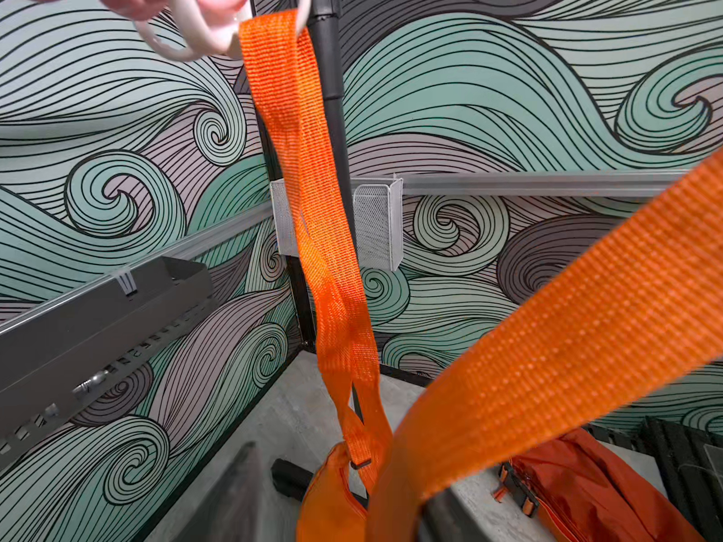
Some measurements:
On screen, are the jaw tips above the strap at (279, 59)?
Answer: No.
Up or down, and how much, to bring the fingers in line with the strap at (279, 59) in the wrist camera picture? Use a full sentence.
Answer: The up/down move of the end effector in its own frame that lines it up with the strap at (279, 59) is 107 mm up.
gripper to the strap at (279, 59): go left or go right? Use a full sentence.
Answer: The side of the gripper that the strap at (279, 59) is on is the left.
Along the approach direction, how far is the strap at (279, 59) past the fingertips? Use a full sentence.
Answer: Moving straight along its axis, the tool tip reaches the level of the strap at (279, 59) after 95 mm.
